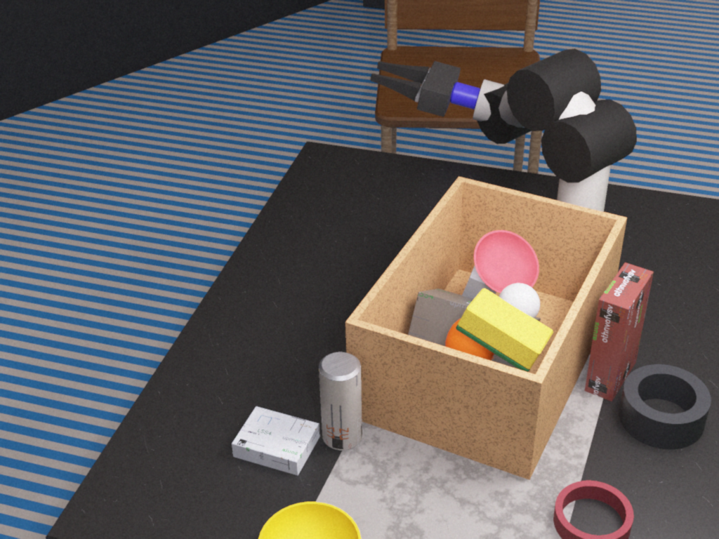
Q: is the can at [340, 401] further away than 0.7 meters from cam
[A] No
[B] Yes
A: [B] Yes
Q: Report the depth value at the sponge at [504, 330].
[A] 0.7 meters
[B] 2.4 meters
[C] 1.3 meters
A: [C] 1.3 meters
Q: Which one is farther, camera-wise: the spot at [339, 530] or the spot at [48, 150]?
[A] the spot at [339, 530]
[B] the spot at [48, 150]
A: [B] the spot at [48, 150]
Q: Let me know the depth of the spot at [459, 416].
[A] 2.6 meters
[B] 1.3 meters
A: [B] 1.3 meters
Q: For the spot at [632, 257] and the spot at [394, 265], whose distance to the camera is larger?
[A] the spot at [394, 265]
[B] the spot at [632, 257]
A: [B] the spot at [632, 257]
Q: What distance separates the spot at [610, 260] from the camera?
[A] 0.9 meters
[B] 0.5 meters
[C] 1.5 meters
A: [C] 1.5 meters
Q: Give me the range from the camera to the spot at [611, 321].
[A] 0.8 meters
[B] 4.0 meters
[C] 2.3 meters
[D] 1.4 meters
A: [D] 1.4 meters
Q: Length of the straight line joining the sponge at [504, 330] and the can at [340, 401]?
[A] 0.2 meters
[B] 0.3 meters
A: [A] 0.2 meters
